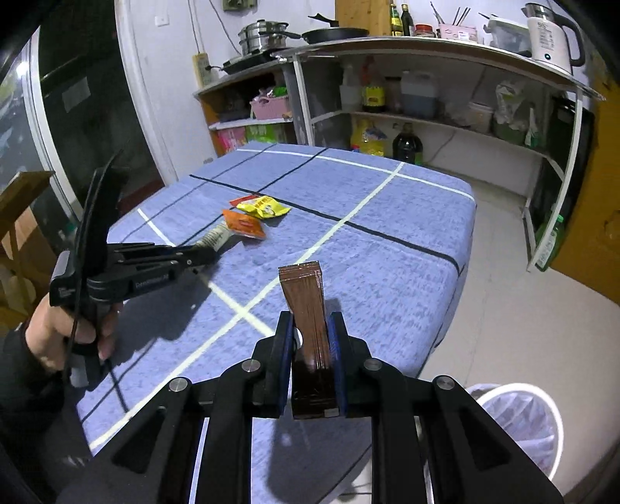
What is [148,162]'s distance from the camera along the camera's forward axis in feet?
7.816

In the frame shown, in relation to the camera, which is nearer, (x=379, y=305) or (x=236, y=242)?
(x=379, y=305)

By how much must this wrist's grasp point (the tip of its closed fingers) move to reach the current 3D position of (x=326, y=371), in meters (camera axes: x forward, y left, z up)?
(-0.028, -0.007, -0.014)

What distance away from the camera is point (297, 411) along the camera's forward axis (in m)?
0.090

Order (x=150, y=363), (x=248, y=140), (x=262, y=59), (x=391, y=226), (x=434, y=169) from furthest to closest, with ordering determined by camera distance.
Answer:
(x=248, y=140), (x=434, y=169), (x=262, y=59), (x=391, y=226), (x=150, y=363)

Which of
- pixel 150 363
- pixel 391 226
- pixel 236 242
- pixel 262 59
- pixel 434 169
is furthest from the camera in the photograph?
pixel 434 169

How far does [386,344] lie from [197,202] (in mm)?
384

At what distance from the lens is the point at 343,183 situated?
0.346m

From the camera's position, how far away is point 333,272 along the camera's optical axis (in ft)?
0.735

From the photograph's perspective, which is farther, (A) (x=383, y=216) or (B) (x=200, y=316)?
(A) (x=383, y=216)

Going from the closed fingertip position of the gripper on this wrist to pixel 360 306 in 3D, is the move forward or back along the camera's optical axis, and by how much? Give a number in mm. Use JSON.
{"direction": "forward", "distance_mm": 62}

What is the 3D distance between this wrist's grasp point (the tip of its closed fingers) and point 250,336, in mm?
80

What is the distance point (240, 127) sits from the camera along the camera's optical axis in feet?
3.733

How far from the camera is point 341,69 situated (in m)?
0.900

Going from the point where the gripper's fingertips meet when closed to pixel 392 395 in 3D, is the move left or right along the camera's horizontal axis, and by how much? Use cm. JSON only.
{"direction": "right", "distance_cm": 2.4}

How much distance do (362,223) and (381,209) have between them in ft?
0.123

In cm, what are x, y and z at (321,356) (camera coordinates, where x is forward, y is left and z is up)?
(10.8, -0.6, -4.6)

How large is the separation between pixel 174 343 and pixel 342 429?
0.536 feet

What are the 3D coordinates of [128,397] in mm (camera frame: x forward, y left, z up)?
(145, 167, -126)

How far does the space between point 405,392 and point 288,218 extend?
0.862 feet

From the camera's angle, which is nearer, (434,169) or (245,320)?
(245,320)

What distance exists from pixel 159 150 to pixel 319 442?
1.478m

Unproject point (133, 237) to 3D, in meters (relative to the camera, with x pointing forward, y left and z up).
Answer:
(0.347, 0.320, 0.041)

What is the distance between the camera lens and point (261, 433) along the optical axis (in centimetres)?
12.7

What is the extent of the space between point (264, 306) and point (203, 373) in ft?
0.265

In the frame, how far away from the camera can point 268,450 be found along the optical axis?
0.118 meters

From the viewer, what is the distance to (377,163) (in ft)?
1.258
